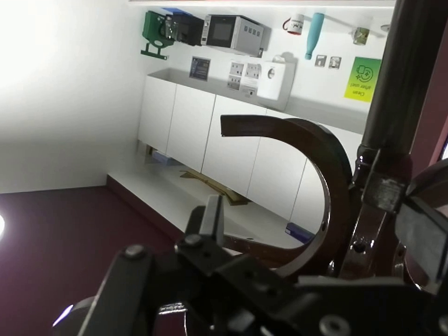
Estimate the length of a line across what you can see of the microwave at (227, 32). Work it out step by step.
Real span ≈ 51.1 cm
Edges: (203, 28), (261, 38)
Span in the image = √((261 - 203)² + (38 - 28)²) = 59 px
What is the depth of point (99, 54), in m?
3.10
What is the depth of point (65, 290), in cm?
195.1
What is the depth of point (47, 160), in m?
3.11
